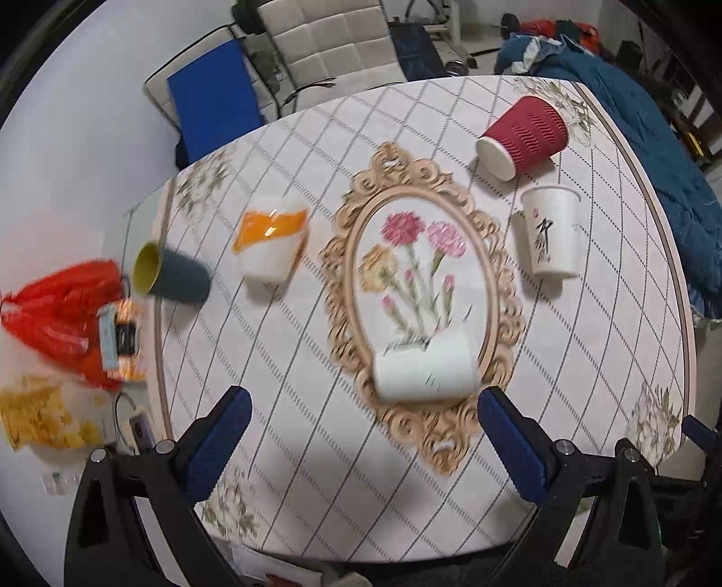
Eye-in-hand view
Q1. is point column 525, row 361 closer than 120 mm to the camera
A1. nope

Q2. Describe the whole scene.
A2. Several cups, some upright and some lying on their sides, are spread over a table with a diamond-pattern cover and a printed floral centrepiece. Two dark gripper fingers with blue pads reach in from the bottom. Pale chairs and a blue cloth are beyond the table, and a red plastic bag is at the left.

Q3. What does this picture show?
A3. It shows a gripper over a patterned table with several cups scattered on it.

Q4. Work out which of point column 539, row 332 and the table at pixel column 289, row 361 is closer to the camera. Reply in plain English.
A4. Closer: point column 539, row 332

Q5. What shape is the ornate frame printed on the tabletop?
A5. The ornate printed frame is oval.

